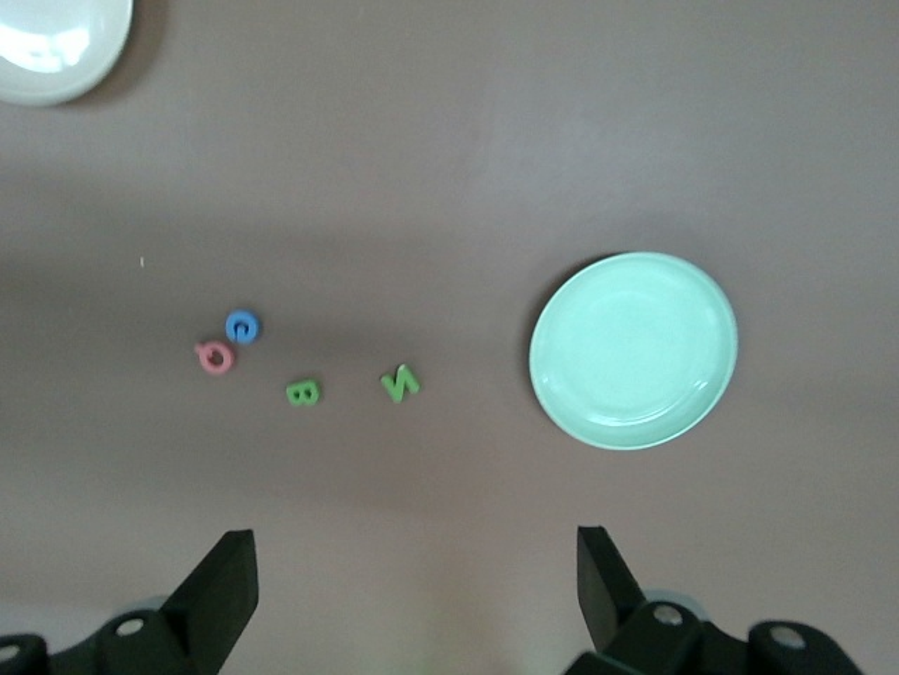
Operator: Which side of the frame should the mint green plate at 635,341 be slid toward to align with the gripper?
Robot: left
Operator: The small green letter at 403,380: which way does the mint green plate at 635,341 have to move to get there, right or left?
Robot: left
